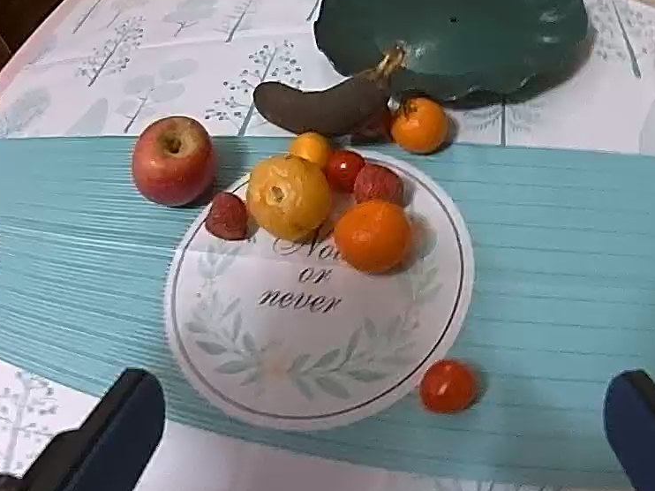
If the camera were level and pointing due south, would the red apple be toward the west or east?
=> East.
If your backpack had only a little room left, which would be easier to squeeze in: the red apple or the cherry tomato at pixel column 447, row 386?
=> The cherry tomato.
Would the cherry tomato at pixel column 447, row 386 have to move leftward in the image to sit directly above or below the dark banana?
=> Yes.
To get the red apple sliding away from the cherry tomato at pixel column 447, row 386, which side of it do I hit, right or left, camera view?
=> Right.
Was the camera aimed too far left to have the empty green plate at pixel column 454, row 26 centred?
=> Yes.
